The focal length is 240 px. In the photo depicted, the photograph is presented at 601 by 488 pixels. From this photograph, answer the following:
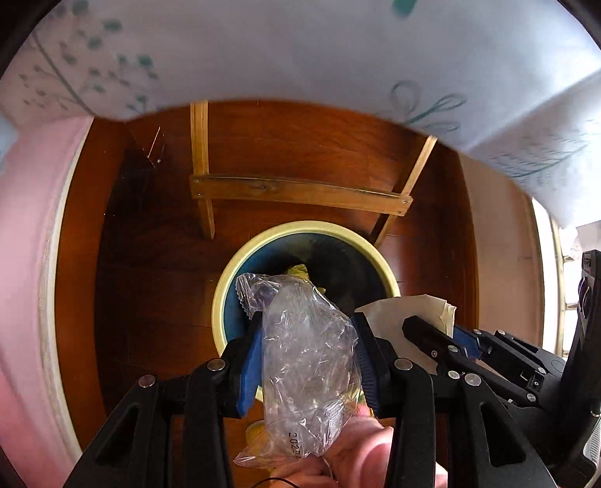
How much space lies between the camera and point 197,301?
0.52m

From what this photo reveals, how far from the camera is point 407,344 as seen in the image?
0.467ft

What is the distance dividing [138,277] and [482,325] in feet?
3.26

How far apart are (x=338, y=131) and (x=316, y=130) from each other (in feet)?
0.27

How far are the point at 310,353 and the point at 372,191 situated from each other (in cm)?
38.4

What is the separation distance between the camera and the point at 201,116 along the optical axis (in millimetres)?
323

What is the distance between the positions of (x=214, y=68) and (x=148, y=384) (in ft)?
0.36

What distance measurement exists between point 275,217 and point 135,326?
464 millimetres

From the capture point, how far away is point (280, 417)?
0.278ft

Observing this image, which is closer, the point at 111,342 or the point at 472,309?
the point at 111,342

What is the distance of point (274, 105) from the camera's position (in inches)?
28.80

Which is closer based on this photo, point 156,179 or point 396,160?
point 156,179

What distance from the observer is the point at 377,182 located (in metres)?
0.73

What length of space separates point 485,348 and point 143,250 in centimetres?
66.5

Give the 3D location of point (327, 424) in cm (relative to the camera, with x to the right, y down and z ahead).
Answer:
(1.1, 8.0, 8.3)

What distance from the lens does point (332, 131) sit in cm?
74.6

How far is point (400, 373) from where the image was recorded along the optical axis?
6.5 centimetres

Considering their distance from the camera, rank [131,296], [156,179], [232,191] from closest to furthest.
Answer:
[232,191]
[131,296]
[156,179]

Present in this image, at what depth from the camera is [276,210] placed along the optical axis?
61.5cm

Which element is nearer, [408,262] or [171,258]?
[171,258]

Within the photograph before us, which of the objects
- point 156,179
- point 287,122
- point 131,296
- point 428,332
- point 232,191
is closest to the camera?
point 428,332

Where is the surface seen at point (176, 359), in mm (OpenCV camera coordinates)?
(-308, 277, 479)

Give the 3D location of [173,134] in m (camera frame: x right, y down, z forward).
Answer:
(-0.395, -0.347, 0.611)
